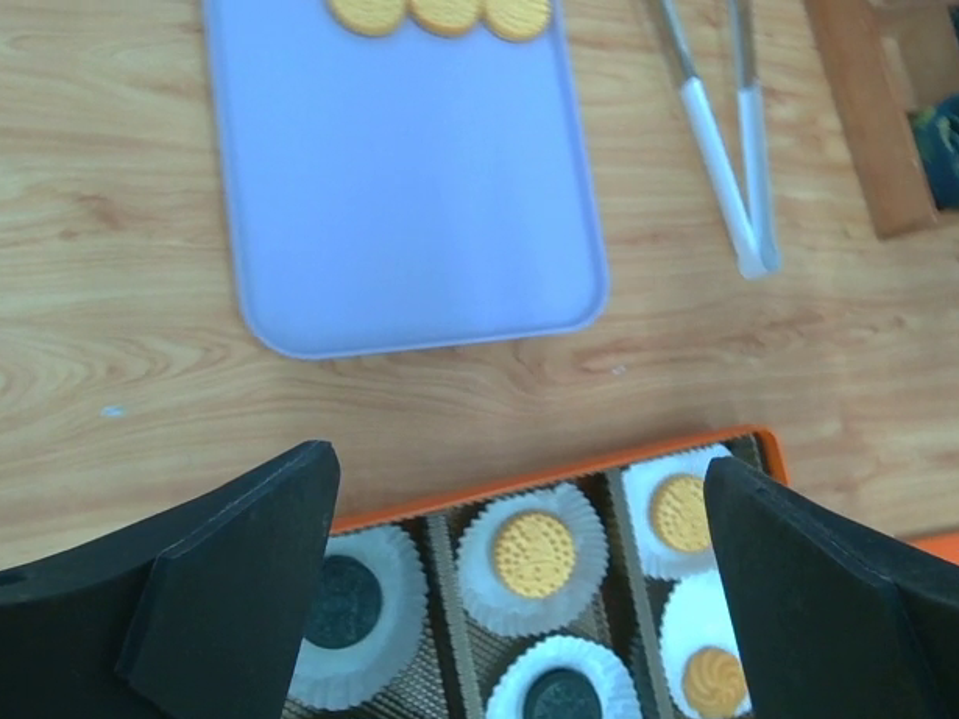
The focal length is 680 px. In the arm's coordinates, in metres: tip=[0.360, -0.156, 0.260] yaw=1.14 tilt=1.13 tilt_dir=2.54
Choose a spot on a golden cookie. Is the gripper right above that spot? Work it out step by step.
Golden cookie: pixel (532, 545)
Going straight down, the gripper lands at: (374, 504)
Gap right in the picture ≈ 0.089 m
Gap up in the picture ≈ -0.021 m
Picture right, in the arm's axes = (cos(yaw), sin(yaw)) = (cos(1.14), sin(1.14)) = (0.418, 0.909)
Picture up, in the arm's axes = (-sin(yaw), cos(yaw)) = (-0.909, 0.418)
Move = gap right × picture right + gap up × picture up = 0.089 × (0.418, 0.909) + (-0.021) × (-0.909, 0.418) = (0.056, 0.072) m
Target = tip + move = (0.360, -0.156) + (0.056, 0.072) = (0.416, -0.084) m
Distance to move = √(0.056² + 0.072²) = 0.091 m
Lined up (within 0.02 m)? 0.091 ≥ 0.02, so no
